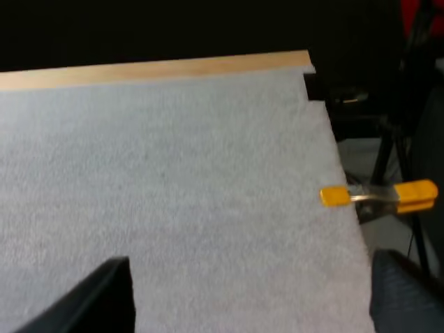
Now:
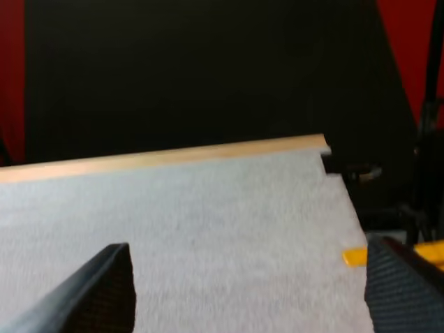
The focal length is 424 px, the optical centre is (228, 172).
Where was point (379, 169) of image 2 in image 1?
[365, 95]
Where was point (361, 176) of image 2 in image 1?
[345, 101]
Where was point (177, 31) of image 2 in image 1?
out of view
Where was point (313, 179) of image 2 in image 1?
[293, 105]
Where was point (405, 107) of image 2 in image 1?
[394, 13]
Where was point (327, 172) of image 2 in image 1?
[309, 98]
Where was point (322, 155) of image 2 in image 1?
[306, 76]
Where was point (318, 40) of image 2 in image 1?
out of view
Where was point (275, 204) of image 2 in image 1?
[252, 134]
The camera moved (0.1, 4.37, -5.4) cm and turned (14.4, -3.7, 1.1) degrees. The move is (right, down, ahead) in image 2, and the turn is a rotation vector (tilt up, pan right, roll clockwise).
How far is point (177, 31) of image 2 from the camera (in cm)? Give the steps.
In image 1: out of view, so can't triangulate
Estimated depth ≈ 115.4 cm
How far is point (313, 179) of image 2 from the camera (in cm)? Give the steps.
In image 1: (293, 105)
Lens distortion: small
Corrected for the turn = (293, 105) rotated by (-14.4, 3.7, -1.1) degrees = (321, 211)
Disparity in y = 211 - 179 = 32 px
Pixels from centre = 211 - 172 = 39 px
Depth = (focal length × move down - pixels from centre × move ahead) / disparity = (424 × 4.37 - 39 × (-5.4)) / 32 = (1852.88 - (-210.6)) / 32 = 2063.48 / 32 = 64.5 cm
